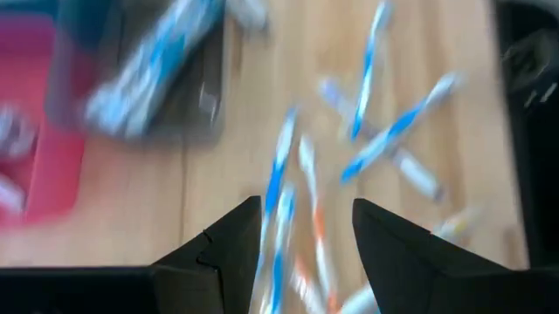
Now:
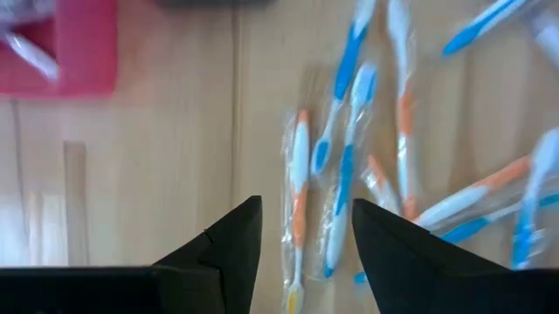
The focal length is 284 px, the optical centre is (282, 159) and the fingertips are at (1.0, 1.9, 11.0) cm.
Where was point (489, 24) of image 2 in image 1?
[369, 159]
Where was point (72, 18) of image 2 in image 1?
[50, 152]
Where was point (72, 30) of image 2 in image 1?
[48, 161]
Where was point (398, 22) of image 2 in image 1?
[307, 155]
